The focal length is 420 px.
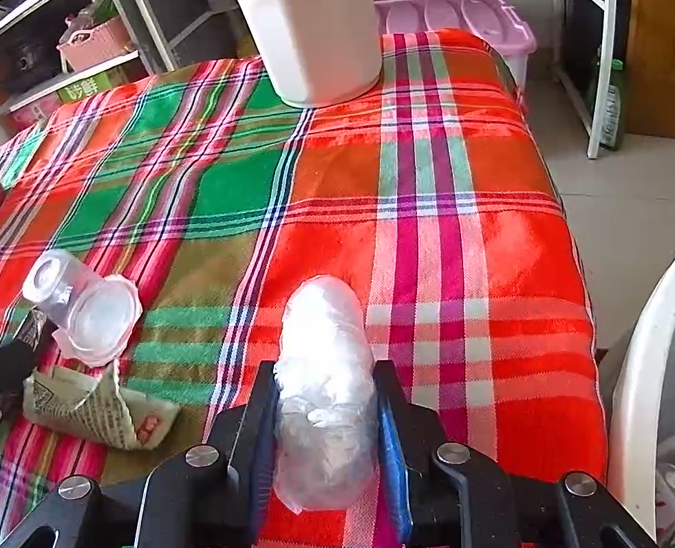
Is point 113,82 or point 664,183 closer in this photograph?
point 664,183

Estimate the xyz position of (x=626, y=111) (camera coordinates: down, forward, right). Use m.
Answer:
(-0.392, 0.800, 0.707)

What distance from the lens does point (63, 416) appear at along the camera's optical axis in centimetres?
13.1

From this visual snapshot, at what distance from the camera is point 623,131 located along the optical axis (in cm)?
84.2

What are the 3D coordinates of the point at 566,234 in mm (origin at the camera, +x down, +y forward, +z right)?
(-16, 157, 95)

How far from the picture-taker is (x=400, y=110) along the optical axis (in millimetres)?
224

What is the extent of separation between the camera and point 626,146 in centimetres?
88.5

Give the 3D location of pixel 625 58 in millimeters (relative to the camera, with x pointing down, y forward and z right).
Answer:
(-522, 757, 710)

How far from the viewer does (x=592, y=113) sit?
2.751 feet

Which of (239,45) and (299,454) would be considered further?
(239,45)

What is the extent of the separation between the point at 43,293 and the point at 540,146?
1065 millimetres

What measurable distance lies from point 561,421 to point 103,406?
150mm

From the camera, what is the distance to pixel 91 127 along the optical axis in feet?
1.04

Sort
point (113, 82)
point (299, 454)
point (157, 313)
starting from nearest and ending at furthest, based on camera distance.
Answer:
1. point (299, 454)
2. point (157, 313)
3. point (113, 82)

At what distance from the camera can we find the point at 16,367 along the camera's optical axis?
13.9 centimetres

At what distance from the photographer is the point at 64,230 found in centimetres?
23.3

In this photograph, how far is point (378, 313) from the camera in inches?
5.78

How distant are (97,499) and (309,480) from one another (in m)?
0.05

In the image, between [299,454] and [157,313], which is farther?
[157,313]

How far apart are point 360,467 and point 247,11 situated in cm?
23.5

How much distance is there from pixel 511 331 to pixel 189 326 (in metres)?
0.12

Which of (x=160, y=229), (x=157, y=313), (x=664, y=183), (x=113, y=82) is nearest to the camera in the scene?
(x=157, y=313)
